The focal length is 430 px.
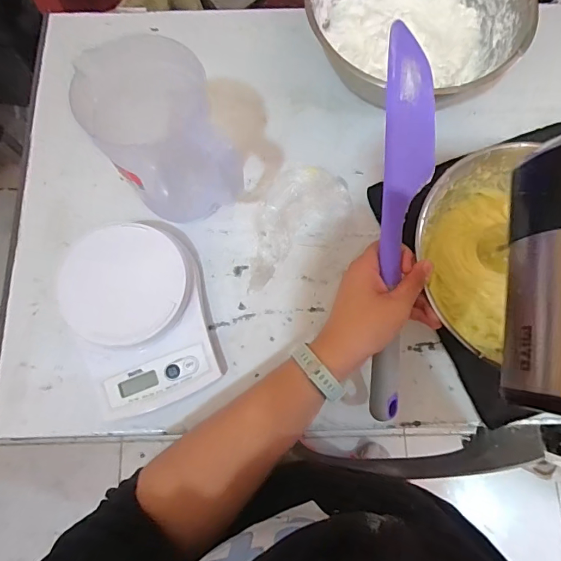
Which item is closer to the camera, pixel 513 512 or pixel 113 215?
pixel 113 215

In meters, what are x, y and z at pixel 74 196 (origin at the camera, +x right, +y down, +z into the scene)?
(-0.243, -0.099, 0.504)

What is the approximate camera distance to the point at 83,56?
341 mm

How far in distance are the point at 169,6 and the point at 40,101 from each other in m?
0.28

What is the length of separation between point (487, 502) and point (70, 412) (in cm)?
124.6

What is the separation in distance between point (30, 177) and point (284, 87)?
32.4cm

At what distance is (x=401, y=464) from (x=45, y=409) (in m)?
0.37

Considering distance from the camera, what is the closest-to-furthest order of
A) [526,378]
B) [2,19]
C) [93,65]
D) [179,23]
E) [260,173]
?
[526,378] → [93,65] → [260,173] → [179,23] → [2,19]

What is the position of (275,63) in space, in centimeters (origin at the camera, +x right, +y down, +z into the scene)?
(-0.7, -27.5, 54.0)

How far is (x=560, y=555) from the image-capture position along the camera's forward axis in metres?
1.12

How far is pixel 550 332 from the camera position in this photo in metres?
0.29

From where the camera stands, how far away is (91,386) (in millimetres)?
440

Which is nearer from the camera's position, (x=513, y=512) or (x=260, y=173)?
(x=260, y=173)

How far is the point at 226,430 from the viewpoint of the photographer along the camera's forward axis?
329mm

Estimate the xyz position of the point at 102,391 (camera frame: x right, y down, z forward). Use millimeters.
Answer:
(-179, 111, 428)

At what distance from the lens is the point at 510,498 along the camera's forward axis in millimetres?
1215

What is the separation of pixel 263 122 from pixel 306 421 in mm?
350

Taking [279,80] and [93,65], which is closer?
[93,65]

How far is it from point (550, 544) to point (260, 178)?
1286mm

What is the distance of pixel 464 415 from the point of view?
0.43 meters

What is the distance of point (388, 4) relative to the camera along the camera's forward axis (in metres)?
0.51

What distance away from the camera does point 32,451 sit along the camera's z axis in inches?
47.04

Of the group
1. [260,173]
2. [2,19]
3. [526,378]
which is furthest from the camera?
[2,19]
